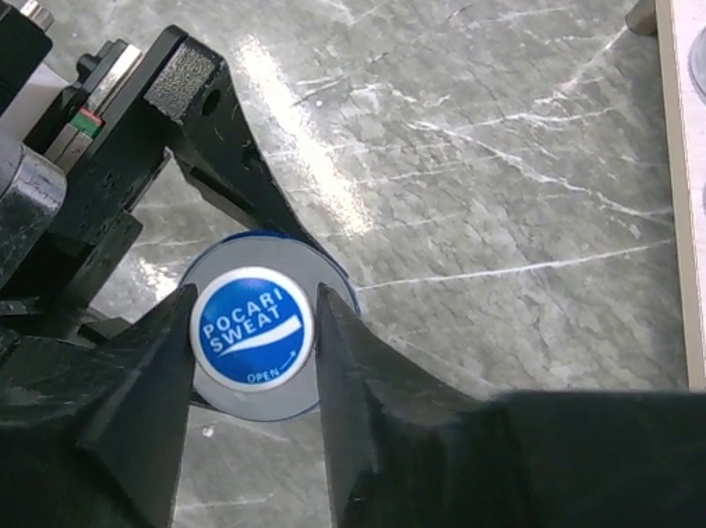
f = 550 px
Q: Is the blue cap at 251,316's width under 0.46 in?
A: no
